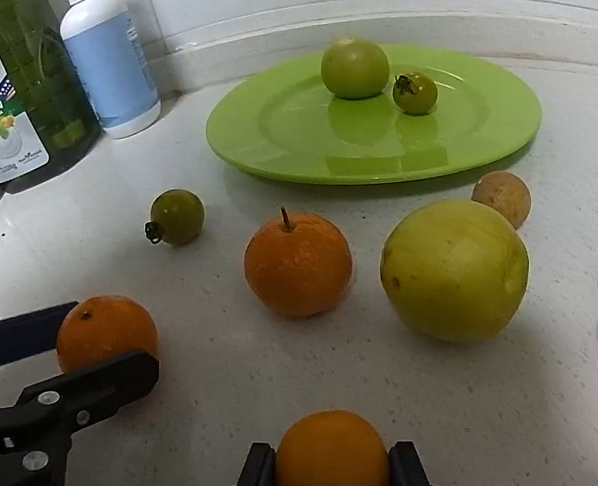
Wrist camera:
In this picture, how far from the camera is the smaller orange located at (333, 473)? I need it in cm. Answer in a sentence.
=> The estimated depth of the smaller orange located at (333, 473) from the camera is 9.3 cm.
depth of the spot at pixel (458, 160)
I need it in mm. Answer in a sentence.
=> The distance from the camera to the spot at pixel (458, 160) is 206 mm.
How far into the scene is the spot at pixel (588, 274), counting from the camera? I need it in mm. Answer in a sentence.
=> The camera is separated from the spot at pixel (588, 274) by 160 mm.
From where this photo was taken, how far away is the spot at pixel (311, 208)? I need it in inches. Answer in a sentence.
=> Relative to the camera, the spot at pixel (311, 208) sits at a depth of 8.9 in.
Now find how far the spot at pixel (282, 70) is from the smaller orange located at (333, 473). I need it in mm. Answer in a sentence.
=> Between the smaller orange located at (333, 473) and the spot at pixel (282, 70), the distance is 325 mm.
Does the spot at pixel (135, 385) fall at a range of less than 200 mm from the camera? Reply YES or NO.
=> YES
